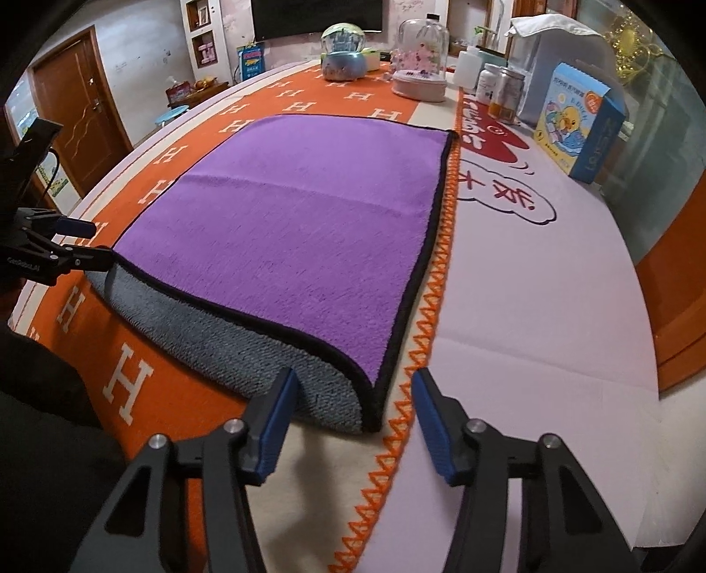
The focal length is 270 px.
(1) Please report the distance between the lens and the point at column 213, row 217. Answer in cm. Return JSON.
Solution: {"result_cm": 20.5}
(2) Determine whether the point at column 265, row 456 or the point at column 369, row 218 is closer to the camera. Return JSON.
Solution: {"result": "point at column 265, row 456"}
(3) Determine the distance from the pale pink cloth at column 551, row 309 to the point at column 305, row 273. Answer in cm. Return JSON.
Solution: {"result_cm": 18.3}
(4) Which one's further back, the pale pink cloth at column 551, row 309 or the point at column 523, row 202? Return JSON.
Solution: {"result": "point at column 523, row 202"}
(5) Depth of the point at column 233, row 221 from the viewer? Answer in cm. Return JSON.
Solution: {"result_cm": 20.0}
